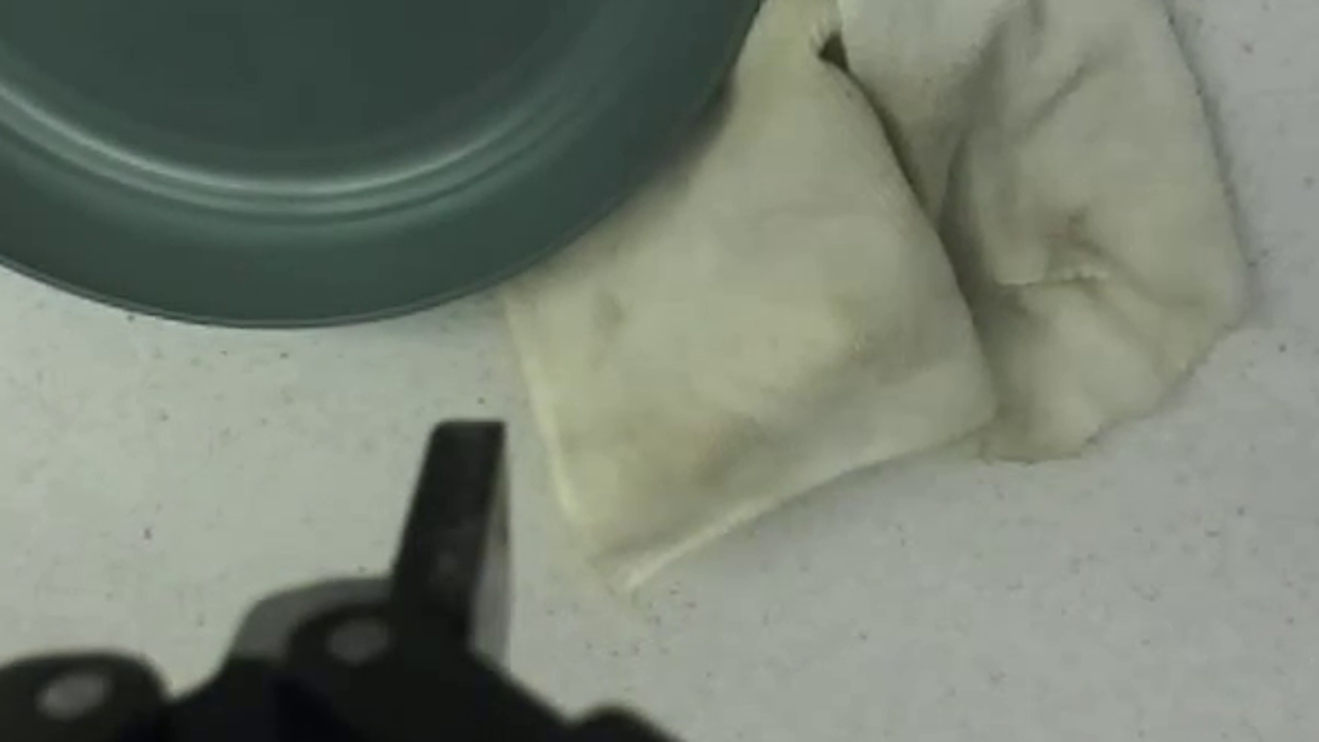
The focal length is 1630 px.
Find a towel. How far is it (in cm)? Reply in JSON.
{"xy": [918, 269], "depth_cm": 37.3}
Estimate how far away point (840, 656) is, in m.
0.484
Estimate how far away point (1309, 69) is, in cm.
38.3
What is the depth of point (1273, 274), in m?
0.411
